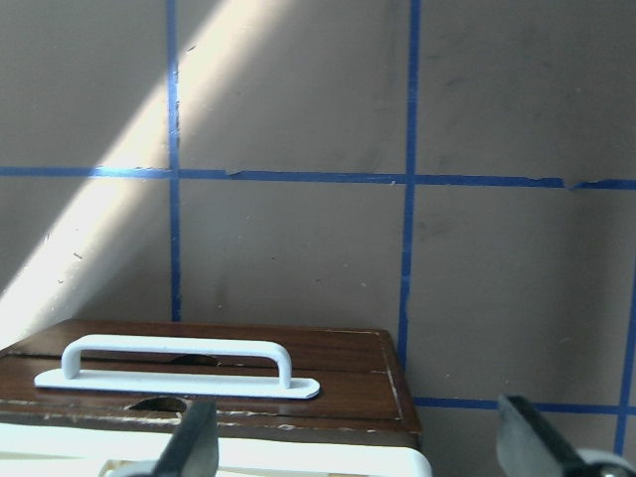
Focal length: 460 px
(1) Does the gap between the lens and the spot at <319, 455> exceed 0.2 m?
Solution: Yep.
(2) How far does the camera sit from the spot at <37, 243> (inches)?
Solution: Around 19.4 in.
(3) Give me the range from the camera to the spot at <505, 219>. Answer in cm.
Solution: Around 46.4 cm.
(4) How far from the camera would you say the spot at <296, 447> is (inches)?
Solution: Around 10.8 in.
